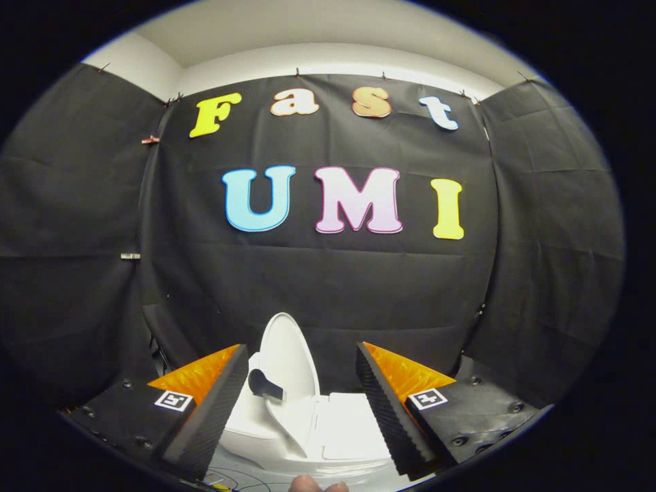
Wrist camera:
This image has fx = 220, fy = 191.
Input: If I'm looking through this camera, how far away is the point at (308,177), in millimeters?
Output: It's roughly 882 mm from the lens.
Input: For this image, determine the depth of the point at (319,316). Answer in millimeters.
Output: Around 871 mm.
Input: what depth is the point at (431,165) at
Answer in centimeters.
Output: Estimated at 90.0 cm.
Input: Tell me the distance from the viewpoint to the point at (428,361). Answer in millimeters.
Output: The camera is 889 mm from the point at (428,361).
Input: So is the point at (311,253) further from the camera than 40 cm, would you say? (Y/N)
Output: Y
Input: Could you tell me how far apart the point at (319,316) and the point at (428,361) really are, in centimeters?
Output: Approximately 62.5 cm.
